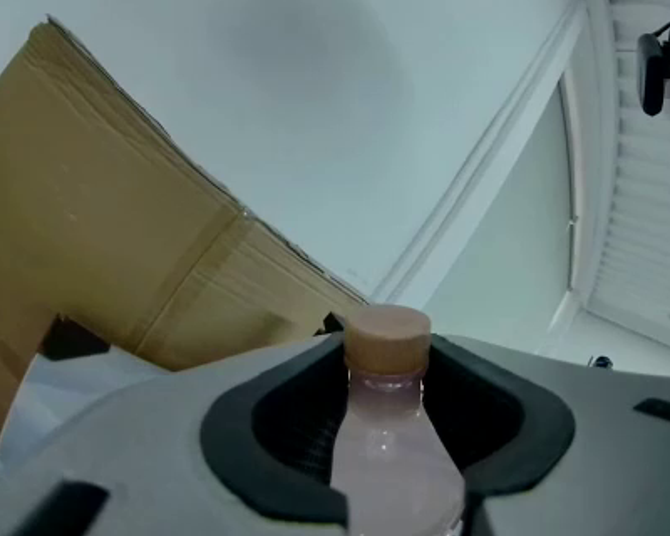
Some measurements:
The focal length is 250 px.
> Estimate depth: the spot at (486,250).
The spot at (486,250) has a depth from the camera of 98.3 cm.
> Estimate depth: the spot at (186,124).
The spot at (186,124) has a depth from the camera of 23.2 cm.
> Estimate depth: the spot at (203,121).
The spot at (203,121) has a depth from the camera of 23.9 cm.
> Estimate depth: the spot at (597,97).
The spot at (597,97) has a depth from the camera of 79.3 cm.
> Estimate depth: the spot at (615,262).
The spot at (615,262) has a depth from the camera of 197.8 cm.
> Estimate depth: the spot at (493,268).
The spot at (493,268) has a depth from the camera of 108.8 cm.
